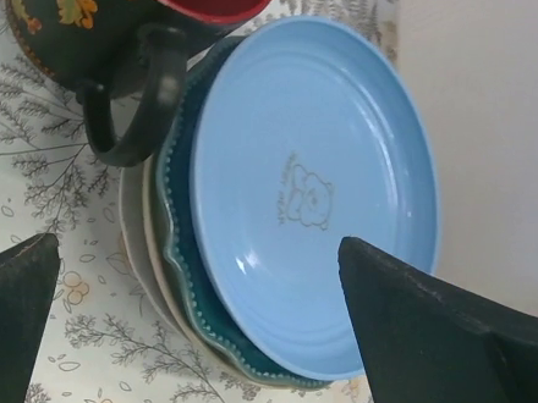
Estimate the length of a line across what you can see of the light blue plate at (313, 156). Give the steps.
Physical size ≈ 19.2 cm
Opposite edges: (314, 17), (314, 377)
Apparent size = 377 - 17 = 360 px
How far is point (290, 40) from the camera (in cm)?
26.6
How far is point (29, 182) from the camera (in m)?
0.254
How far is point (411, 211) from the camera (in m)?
0.320
